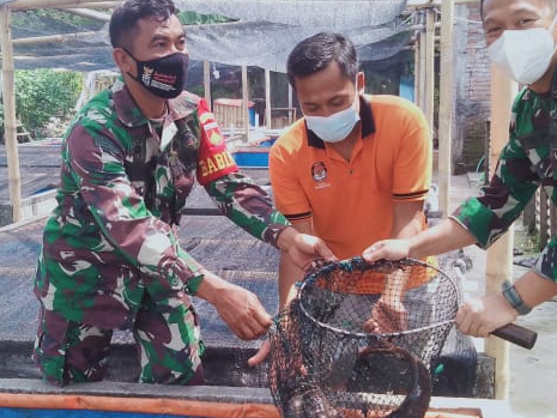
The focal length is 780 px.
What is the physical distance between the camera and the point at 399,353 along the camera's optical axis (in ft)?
7.44

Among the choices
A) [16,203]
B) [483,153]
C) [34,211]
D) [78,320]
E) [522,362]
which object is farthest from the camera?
[483,153]

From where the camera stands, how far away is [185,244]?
233 inches

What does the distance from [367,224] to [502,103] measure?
702 mm

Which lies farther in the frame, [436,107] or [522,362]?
[436,107]

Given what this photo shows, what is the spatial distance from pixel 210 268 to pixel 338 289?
2693 mm

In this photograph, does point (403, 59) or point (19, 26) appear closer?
point (19, 26)

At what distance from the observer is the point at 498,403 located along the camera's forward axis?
271cm

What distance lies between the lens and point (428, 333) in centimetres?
217

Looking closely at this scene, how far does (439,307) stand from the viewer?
2504 millimetres

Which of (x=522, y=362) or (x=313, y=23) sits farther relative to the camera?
(x=313, y=23)

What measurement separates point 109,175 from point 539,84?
4.25 ft

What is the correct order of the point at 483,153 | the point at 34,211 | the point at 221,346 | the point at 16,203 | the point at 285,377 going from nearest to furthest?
the point at 285,377
the point at 221,346
the point at 16,203
the point at 34,211
the point at 483,153

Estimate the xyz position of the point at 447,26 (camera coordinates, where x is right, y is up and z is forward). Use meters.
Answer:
(1.25, 1.36, 5.91)

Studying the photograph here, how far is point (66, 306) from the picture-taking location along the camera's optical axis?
2635 mm

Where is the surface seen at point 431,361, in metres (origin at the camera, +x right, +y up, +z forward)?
(0.45, -0.45, 2.30)

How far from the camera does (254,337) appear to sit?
2297 millimetres

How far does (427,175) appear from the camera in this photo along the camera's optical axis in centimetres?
270

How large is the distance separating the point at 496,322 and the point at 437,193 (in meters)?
6.70

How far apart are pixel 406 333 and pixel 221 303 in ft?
1.95

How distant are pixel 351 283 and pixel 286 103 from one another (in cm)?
2179

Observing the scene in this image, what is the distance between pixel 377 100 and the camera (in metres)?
2.75

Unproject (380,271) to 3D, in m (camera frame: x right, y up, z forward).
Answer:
(0.30, -0.19, 2.33)
